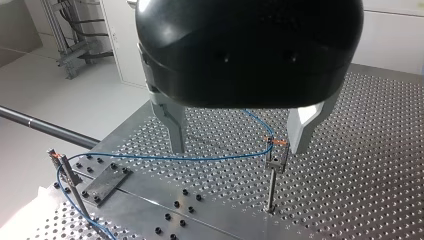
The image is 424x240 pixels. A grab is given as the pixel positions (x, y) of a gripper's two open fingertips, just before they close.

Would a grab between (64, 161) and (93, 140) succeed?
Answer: No

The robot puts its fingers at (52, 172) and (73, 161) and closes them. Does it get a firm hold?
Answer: Yes

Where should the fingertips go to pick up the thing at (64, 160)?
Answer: [[48, 171], [70, 157]]

